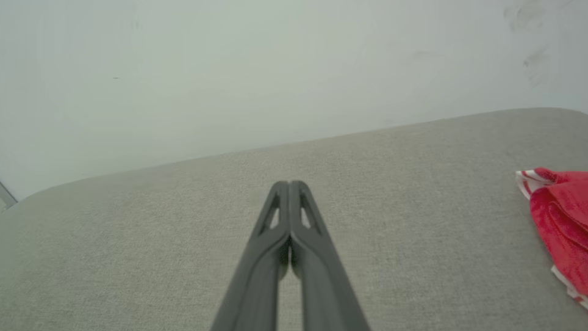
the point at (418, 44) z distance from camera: 58 centimetres.
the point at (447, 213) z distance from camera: 30 centimetres.
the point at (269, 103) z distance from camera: 67 centimetres.
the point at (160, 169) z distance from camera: 58 centimetres.
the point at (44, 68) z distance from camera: 69 centimetres.
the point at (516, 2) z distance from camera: 52 centimetres.
